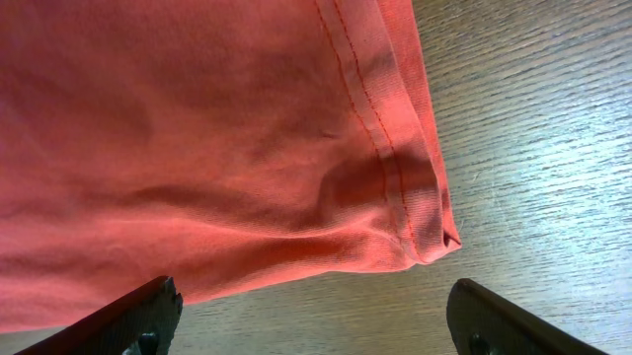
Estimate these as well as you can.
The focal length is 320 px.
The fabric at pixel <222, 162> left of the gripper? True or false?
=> True
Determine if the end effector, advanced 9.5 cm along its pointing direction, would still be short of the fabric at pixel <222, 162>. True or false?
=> False
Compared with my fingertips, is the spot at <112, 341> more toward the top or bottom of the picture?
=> Bottom
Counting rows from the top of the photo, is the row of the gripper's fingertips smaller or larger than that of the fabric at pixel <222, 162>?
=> Larger
